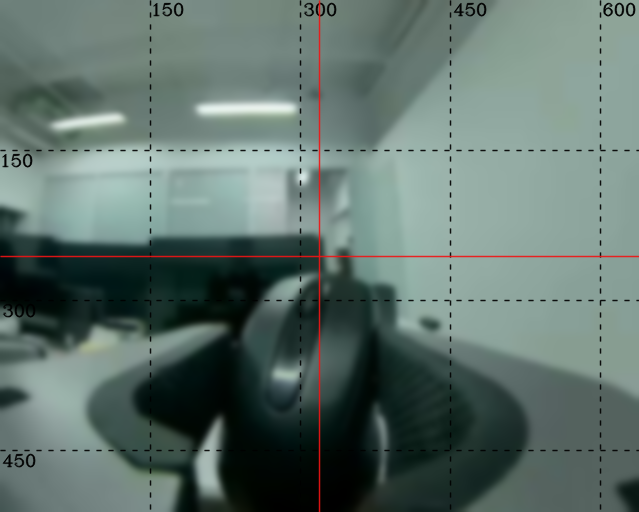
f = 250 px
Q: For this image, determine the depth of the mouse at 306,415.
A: 0.09 m
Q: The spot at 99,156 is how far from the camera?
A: 3.10 m
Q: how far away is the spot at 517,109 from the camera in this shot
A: 1.20 m
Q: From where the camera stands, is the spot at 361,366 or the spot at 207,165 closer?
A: the spot at 361,366
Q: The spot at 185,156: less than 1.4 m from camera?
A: no
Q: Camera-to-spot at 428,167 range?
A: 2.25 m
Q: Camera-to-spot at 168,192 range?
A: 3.36 m
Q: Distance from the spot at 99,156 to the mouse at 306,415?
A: 4.96 m
